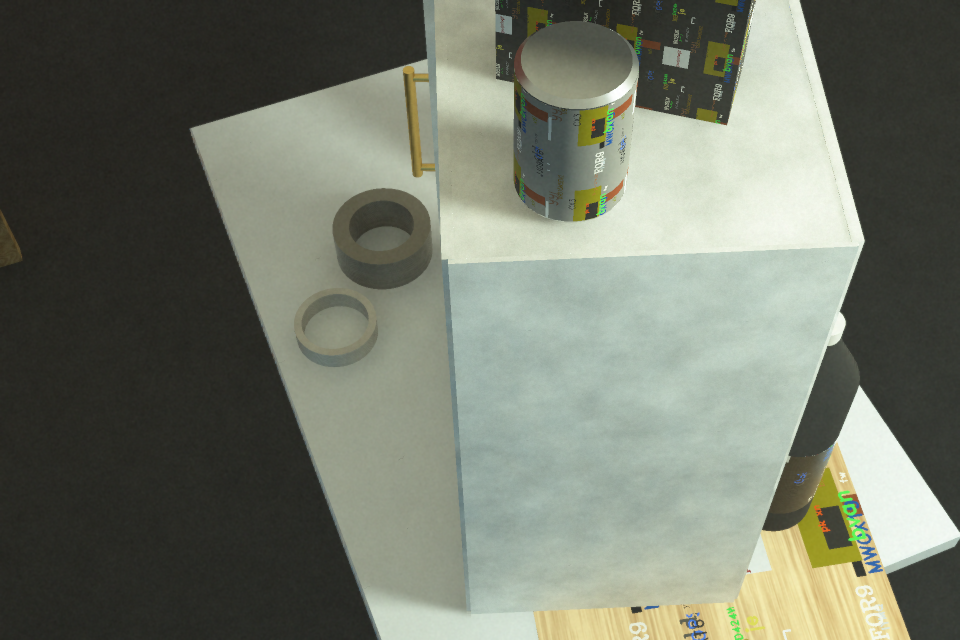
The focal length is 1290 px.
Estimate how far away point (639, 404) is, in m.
0.962
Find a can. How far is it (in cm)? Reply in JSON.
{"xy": [573, 119], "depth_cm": 74.9}
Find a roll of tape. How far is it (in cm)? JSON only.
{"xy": [377, 215], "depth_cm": 154.5}
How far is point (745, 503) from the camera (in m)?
1.101
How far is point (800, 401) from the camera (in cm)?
96.7
